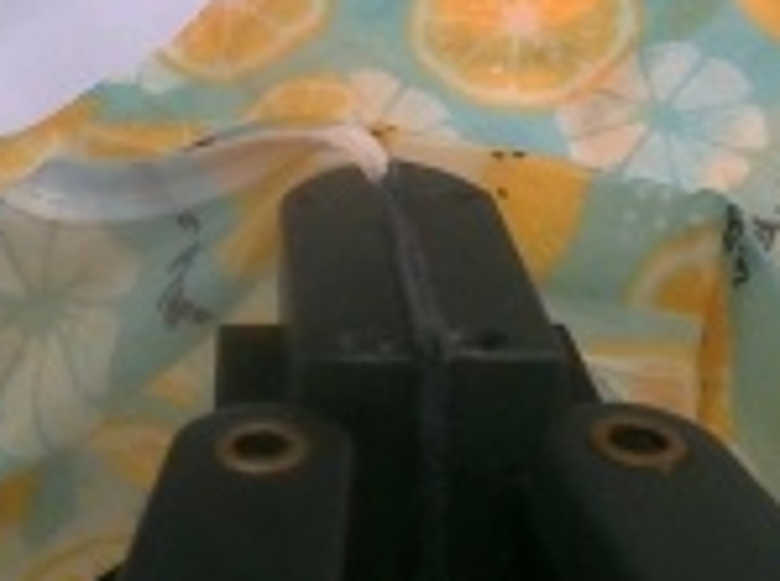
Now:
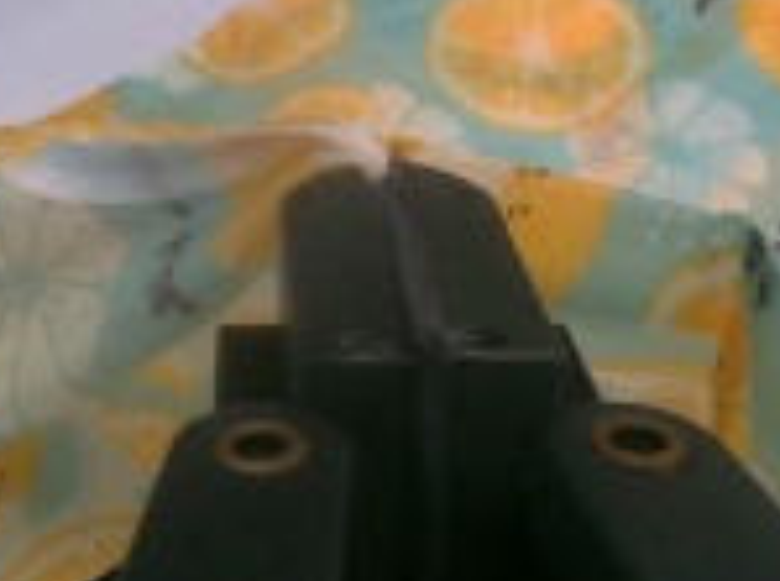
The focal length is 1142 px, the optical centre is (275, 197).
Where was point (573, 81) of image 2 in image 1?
[561, 52]
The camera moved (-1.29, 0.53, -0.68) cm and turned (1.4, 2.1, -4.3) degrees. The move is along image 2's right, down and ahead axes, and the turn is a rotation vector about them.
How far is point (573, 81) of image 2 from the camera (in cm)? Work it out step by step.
In image 1: (561, 52)
Lens distortion: small
With the camera's turn undone = (561, 52) rotated by (-1.4, -2.1, 4.3) degrees = (525, 101)
Disparity in x = 525 − 573 = -48 px
Pixels from centre = 525 − 275 = 250 px
Depth = (focal length × move right − pixels from centre × move ahead) ÷ disparity = (1142 × (-1.29) − 250 × (-0.68)) ÷ (-48) = (-1473.18 − (-170)) ÷ (-48) = -1303.18 ÷ (-48) = 27.1 cm
